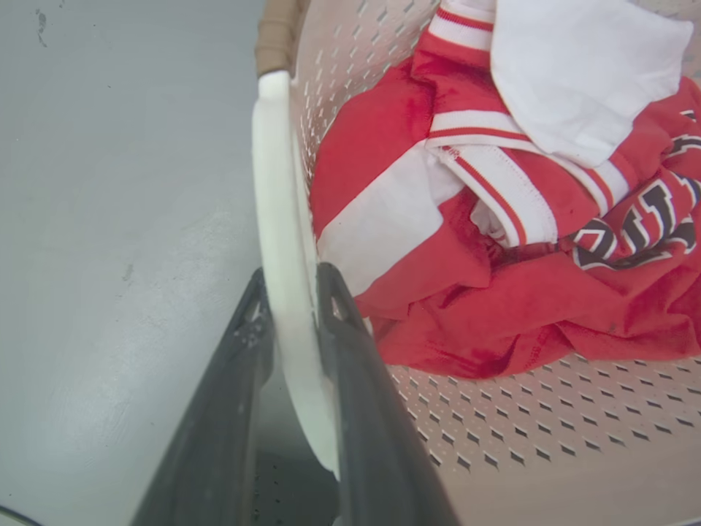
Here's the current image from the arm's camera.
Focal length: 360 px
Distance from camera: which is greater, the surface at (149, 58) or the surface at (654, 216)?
the surface at (149, 58)

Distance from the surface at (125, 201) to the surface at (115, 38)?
18.0 centimeters

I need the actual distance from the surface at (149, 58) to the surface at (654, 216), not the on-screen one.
46.3 centimeters

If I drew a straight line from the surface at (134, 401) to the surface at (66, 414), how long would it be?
7.9 centimeters

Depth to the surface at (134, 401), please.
38.8 centimeters

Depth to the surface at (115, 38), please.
35.0 centimeters

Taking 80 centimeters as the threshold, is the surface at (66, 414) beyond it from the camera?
no

